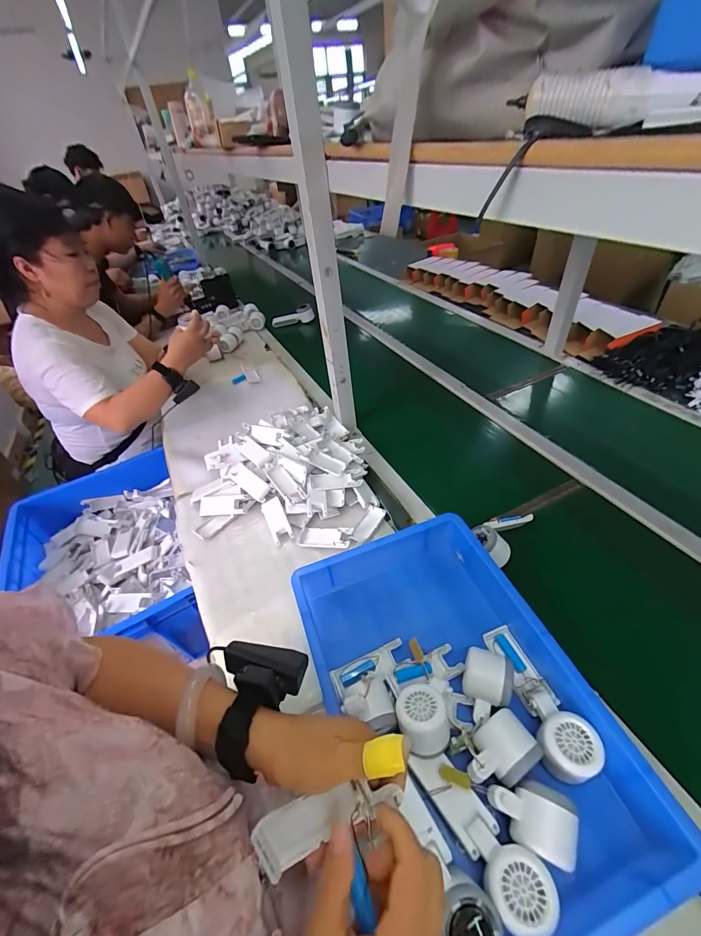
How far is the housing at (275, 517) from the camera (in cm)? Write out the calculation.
Endpoints: (264, 501), (281, 543)
Physical size ≈ 8.9 cm
Apparent size = sqrt((281 - 264)^2 + (543 - 501)^2) = 45 px
Focal length ≈ 370 px
Depth = focal length * physical size / apparent size = 370 * 8.9 / 45 = 73.2 cm
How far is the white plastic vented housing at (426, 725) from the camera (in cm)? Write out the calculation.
Endpoints: (423, 683), (423, 758)
Physical size ≈ 8.8 cm
Apparent size = 758 - 683 = 75 px
Depth = focal length * physical size / apparent size = 370 * 8.8 / 75 = 43.4 cm
